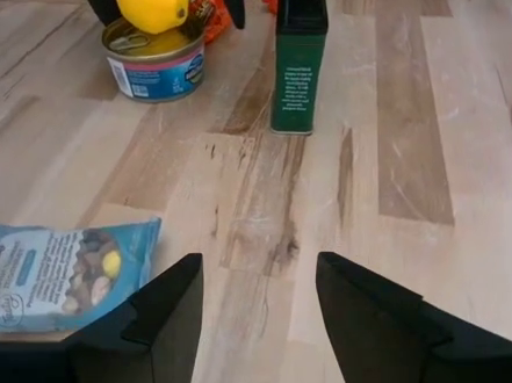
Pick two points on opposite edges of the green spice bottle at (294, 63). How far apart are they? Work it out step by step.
Actual span: about 2.8 cm
Edge pixels: (276, 63), (319, 65)
Span in the image = sqrt((319 - 276)^2 + (65 - 63)^2) = 43 px
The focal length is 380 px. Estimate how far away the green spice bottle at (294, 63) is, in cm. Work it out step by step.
Distance from the camera = focal length * actual span / span in the image = 380 * 2.8 / 43 = 24.7 cm
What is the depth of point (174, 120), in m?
0.31
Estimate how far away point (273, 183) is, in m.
0.25
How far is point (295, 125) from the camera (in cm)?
28.0
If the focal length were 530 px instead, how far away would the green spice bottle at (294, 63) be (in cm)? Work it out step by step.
Distance from the camera = focal length * actual span / span in the image = 530 * 2.8 / 43 = 34.5 cm
